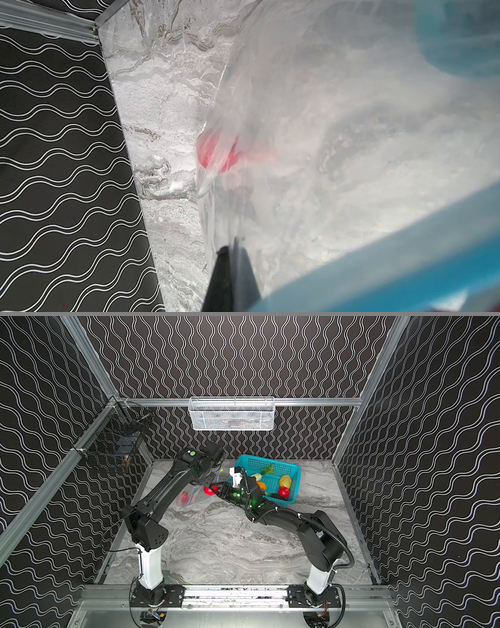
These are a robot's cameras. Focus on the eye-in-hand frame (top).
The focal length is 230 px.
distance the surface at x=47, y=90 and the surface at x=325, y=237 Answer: approximately 21.5 in
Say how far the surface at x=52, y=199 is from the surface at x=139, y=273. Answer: approximately 9.4 in
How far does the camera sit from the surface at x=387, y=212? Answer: approximately 11.3 in
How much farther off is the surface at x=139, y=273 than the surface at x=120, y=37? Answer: approximately 4.2 in
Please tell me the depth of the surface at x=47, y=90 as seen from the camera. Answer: approximately 16.3 in
